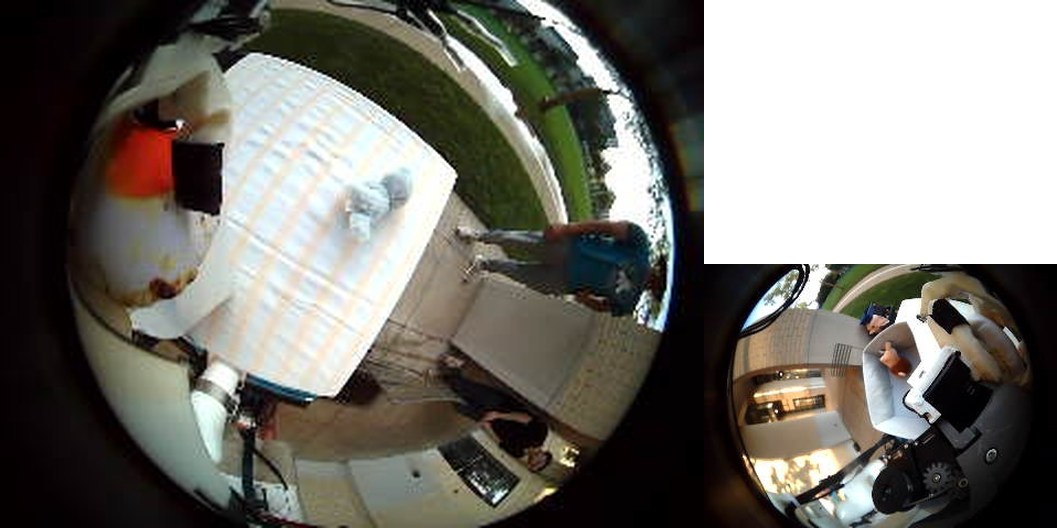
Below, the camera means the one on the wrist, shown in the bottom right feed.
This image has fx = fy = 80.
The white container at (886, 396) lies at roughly 408 millimeters from the camera.
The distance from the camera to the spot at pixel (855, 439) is 2848 millimeters.
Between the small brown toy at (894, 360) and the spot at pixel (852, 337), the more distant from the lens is the spot at pixel (852, 337).
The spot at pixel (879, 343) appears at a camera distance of 306 millimeters.
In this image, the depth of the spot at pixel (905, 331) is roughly 237 millimeters.
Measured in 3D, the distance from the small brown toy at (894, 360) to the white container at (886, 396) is 174 millimeters.
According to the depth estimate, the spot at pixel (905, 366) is 329 millimeters from the camera.
